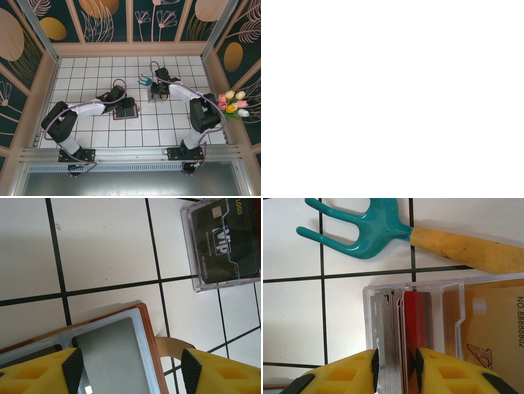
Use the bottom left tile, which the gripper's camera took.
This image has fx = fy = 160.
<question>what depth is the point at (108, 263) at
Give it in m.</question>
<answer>0.151 metres.</answer>
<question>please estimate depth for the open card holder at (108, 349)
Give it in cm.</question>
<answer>13.3 centimetres.</answer>
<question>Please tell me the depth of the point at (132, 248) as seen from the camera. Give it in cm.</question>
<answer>16.4 centimetres.</answer>
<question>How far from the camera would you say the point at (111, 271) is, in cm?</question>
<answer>15.1 centimetres.</answer>
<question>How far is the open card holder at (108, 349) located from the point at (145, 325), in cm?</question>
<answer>4.4 centimetres.</answer>
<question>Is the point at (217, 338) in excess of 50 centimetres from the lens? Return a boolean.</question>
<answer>False</answer>
